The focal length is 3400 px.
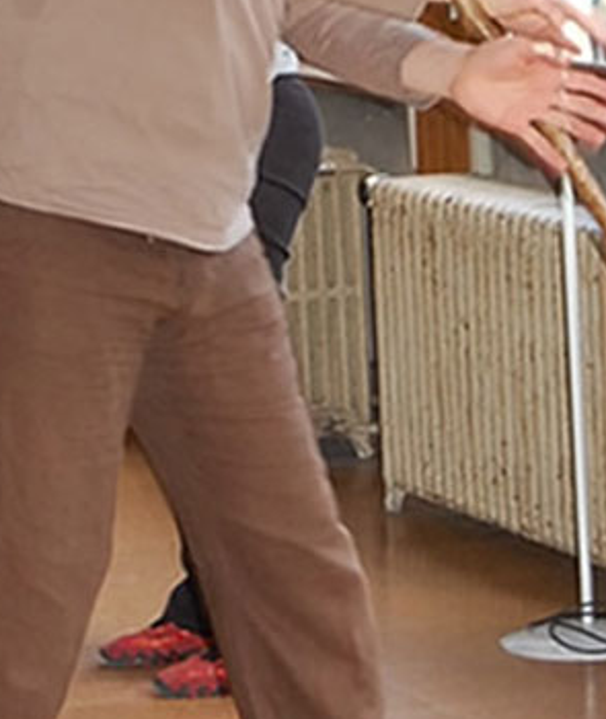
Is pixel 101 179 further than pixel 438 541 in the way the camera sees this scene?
No

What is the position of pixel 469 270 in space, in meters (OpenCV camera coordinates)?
(0.28, -0.15, 5.82)

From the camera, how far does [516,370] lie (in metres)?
5.69

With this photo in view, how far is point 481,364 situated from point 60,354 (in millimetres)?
2266

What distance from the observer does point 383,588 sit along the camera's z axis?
5620 mm

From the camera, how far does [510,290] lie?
569cm

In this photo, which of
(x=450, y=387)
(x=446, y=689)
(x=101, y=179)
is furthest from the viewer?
(x=450, y=387)

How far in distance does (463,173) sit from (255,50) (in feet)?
8.84

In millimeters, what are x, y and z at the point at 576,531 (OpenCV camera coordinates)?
(444, 279, 5544)

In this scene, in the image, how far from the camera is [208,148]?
3616mm

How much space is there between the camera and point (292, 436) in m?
3.73

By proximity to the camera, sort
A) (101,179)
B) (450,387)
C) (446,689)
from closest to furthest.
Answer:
1. (101,179)
2. (446,689)
3. (450,387)

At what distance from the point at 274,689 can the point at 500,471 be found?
2.05 metres

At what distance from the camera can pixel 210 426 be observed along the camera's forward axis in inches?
146

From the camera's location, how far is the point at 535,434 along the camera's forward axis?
5.64 m

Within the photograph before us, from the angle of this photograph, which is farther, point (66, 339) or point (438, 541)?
point (438, 541)

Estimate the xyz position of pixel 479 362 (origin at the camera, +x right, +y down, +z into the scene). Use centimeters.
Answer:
(30, 1, 581)

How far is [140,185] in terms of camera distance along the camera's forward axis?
11.8ft

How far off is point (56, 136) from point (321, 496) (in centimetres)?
51

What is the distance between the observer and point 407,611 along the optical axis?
5469 mm

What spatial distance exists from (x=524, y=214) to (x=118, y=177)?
2.17 metres

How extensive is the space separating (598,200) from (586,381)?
203cm

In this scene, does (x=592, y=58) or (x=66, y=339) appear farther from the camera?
(x=592, y=58)
